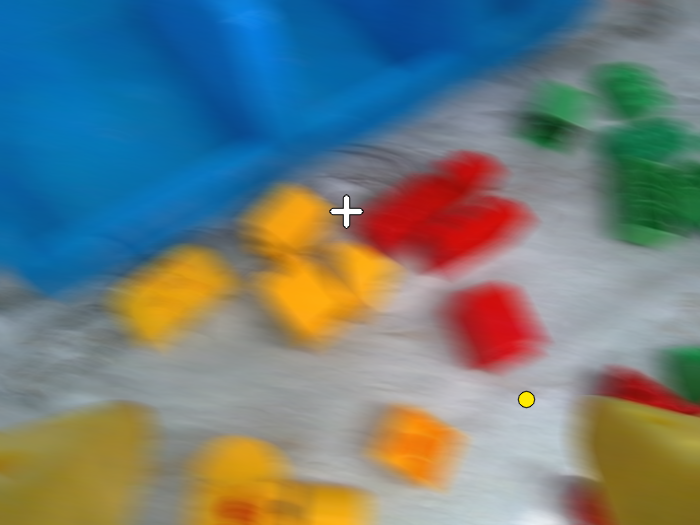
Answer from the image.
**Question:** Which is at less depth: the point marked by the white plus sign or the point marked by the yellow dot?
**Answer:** The point marked by the yellow dot

